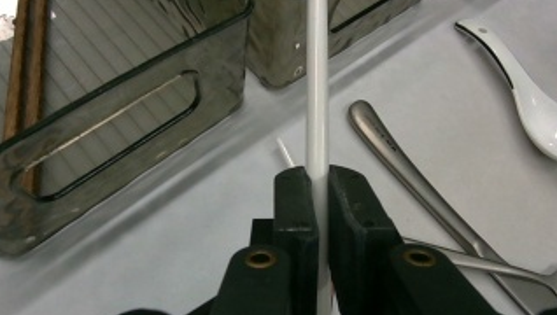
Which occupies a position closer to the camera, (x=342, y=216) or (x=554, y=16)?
(x=342, y=216)

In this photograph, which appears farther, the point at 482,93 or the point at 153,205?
the point at 482,93

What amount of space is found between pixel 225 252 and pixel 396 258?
0.138 metres

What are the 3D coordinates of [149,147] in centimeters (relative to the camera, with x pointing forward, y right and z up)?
(18.8, -6.3, 0.5)

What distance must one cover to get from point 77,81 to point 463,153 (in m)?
0.237

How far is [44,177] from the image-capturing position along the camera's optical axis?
0.656 ft

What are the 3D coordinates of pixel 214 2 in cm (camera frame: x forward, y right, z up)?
(19.5, -3.2, 7.8)

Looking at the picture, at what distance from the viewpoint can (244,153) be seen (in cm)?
22.0

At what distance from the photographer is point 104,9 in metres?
0.249

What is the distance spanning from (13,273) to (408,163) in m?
0.213

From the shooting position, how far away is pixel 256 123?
229 millimetres

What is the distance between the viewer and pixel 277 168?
21.8cm

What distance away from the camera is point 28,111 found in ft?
0.692

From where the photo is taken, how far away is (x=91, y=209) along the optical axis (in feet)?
0.645

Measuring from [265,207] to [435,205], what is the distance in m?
0.096

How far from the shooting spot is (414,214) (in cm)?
21.4

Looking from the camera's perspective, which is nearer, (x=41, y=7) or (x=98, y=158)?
(x=98, y=158)

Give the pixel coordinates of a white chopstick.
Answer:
(317, 84)
